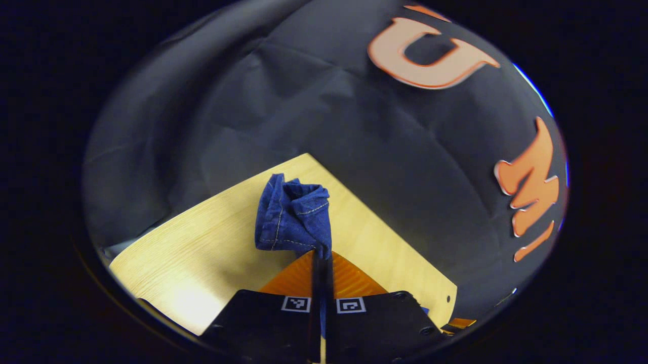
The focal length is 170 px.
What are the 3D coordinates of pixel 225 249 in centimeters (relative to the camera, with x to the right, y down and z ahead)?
(-16.1, 12.1, 21.0)

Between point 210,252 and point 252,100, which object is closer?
point 210,252

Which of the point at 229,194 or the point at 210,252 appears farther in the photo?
the point at 229,194

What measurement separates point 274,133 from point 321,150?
0.585 feet

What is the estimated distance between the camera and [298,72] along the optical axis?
0.37 meters

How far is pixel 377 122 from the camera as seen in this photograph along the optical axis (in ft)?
1.32

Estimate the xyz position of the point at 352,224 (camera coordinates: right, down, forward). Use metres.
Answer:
(0.083, 0.128, 0.445)

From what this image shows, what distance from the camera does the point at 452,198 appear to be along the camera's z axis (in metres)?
0.38

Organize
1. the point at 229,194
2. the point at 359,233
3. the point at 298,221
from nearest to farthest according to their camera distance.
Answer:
the point at 298,221 → the point at 229,194 → the point at 359,233

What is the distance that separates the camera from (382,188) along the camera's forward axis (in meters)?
0.49

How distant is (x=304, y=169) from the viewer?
511 millimetres

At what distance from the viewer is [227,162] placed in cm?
55.1

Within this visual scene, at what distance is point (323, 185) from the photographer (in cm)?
50.8

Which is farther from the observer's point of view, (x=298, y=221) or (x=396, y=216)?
(x=396, y=216)

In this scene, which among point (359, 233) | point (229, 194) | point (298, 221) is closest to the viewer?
point (298, 221)

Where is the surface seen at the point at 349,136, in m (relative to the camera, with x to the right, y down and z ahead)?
(0.078, -0.166, 0.463)

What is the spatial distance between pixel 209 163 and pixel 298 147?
363 millimetres

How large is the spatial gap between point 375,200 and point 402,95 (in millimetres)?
385

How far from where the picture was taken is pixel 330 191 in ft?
1.65

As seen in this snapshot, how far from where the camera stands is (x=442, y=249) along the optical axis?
471 mm

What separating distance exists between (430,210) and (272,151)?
0.60m

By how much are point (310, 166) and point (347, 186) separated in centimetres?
15.0

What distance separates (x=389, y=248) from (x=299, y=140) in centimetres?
50.0
